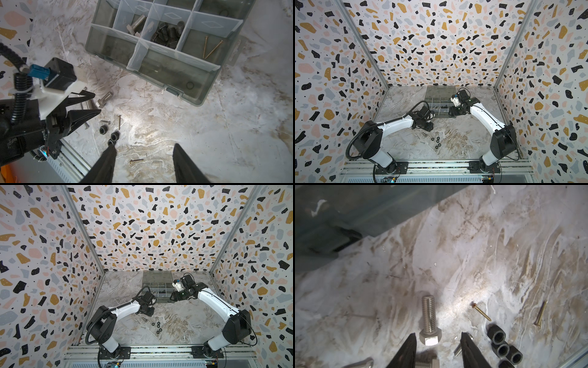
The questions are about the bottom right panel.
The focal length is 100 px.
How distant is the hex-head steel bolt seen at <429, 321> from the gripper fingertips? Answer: 2.9 centimeters.
